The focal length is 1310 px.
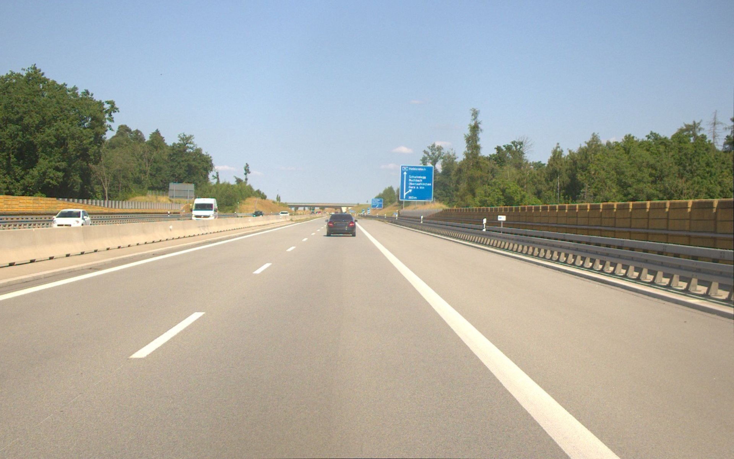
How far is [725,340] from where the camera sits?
615 inches

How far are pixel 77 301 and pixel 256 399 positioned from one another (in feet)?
35.9

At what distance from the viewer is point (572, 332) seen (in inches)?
646

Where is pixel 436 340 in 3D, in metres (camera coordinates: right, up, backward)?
(0.86, -1.37, -15.59)

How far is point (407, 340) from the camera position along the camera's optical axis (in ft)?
50.6

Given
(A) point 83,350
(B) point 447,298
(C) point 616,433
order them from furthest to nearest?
(B) point 447,298
(A) point 83,350
(C) point 616,433

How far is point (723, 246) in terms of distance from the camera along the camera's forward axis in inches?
1062

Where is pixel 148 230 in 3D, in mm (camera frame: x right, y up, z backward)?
(-8040, -216, -48692)

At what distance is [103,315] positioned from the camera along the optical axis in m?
18.3

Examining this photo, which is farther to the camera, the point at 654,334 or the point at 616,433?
the point at 654,334

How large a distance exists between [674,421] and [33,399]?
16.3ft

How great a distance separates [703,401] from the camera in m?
10.7

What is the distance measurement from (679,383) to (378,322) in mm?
6499

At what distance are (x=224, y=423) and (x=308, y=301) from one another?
1243cm

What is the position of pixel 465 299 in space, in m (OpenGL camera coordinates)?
(1.72, -1.26, -22.42)

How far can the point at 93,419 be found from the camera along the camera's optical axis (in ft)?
31.0

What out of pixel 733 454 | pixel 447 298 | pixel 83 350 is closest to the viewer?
pixel 733 454

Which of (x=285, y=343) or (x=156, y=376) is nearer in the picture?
(x=156, y=376)

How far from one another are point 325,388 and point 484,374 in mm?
1834

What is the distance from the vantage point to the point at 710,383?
11740mm

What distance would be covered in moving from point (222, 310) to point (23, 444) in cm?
1113

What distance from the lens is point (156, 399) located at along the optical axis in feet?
34.6

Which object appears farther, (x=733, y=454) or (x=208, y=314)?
(x=208, y=314)
